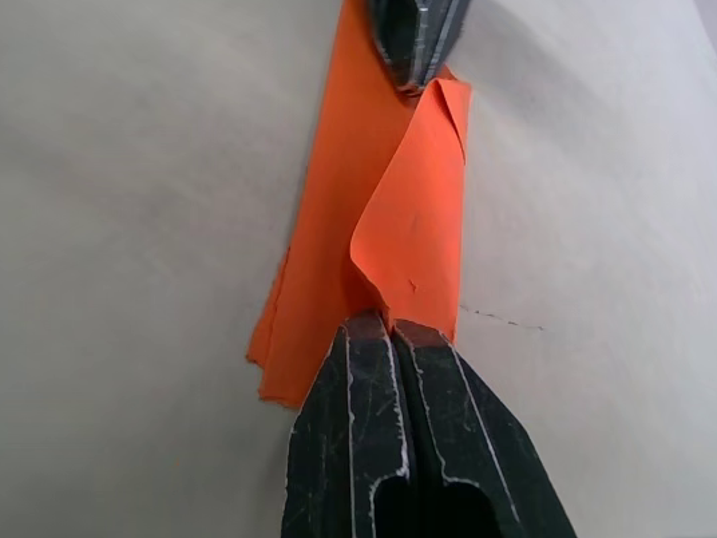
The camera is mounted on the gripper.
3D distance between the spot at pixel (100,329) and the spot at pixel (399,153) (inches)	3
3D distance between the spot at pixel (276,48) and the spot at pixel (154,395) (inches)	3
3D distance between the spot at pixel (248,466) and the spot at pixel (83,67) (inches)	3
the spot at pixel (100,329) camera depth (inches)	3
